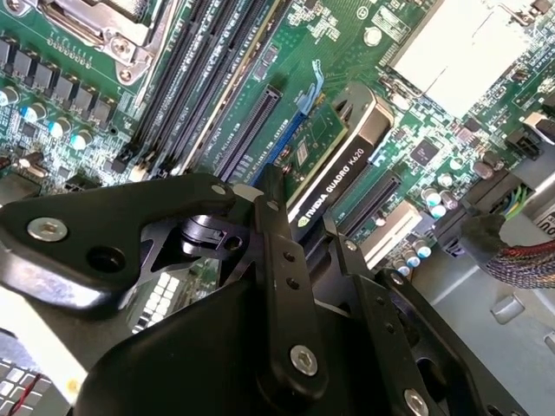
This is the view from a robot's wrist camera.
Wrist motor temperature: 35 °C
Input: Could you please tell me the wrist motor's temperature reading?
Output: 35 °C
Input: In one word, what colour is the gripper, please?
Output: Black
Input: Would you say the gpu at pixel (334, 169) is behind pixel (274, 58), depth-wise, from the camera's view? (Y/N)
Output: N.
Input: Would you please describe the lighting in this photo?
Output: Bright, with some glare
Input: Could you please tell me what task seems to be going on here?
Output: Installing or removing a computer card
Input: Pixel (166, 239) closer than 7 cm to the lens? (Y/N)
Output: N.
